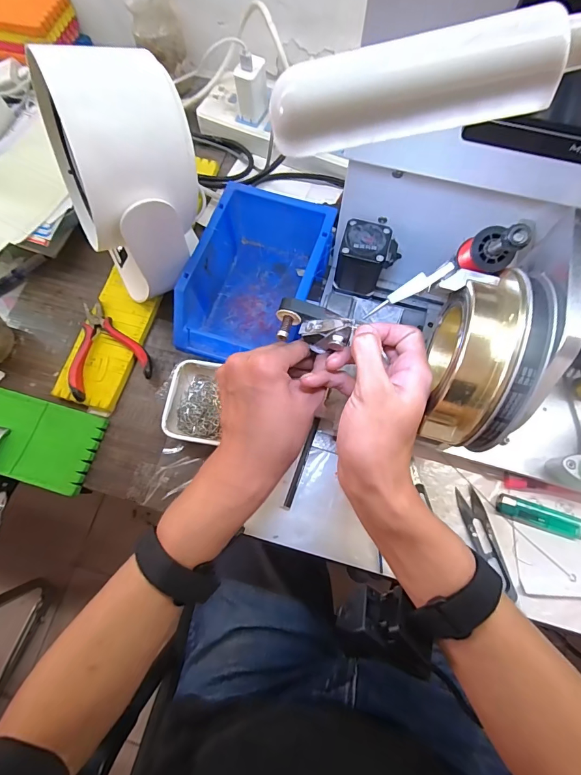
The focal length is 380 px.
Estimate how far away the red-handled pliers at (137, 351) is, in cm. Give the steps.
Edges: (84, 305), (84, 401)
Actual size across the view ≈ 10.5 cm
Size in the image = 401 − 305 = 96 px
Distance = focal length × actual size ÷ size in the image = 380 × 10.5 ÷ 96 = 41.6 cm
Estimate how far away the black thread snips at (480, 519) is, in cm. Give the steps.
Edges: (470, 485), (513, 601)
Actual size across the view ≈ 11.7 cm
Size in the image = √((513 − 470)² + (601 − 485)²) = 124 px
Distance = focal length × actual size ÷ size in the image = 380 × 11.7 ÷ 124 = 35.9 cm
